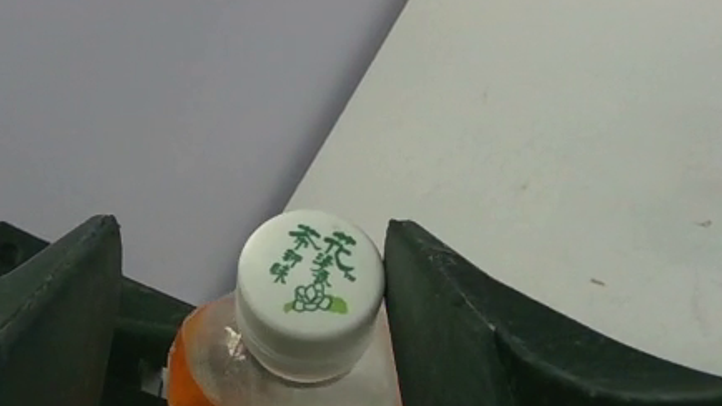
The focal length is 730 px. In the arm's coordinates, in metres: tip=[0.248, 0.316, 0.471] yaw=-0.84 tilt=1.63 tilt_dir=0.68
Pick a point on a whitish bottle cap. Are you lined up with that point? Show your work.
Whitish bottle cap: at (311, 282)
Going straight down, the gripper lands at: (250, 229)
Gap right in the picture ≈ 0.010 m
Gap up in the picture ≈ -0.013 m
Picture right, in the arm's axes = (cos(yaw), sin(yaw)) = (cos(-0.84), sin(-0.84)) = (0.667, -0.745)
Picture up, in the arm's axes = (-sin(yaw), cos(yaw)) = (0.745, 0.667)
Move = gap right × picture right + gap up × picture up = 0.010 × (0.667, -0.745) + (-0.013) × (0.745, 0.667) = (-0.003, -0.016) m
New position = tip + move = (0.248, 0.316) + (-0.003, -0.016) = (0.245, 0.300) m
Length of the move = √((-0.003)² + (-0.016)²) = 0.016 m
Lined up (within 0.02 m)? 0.016 < 0.02, so yes
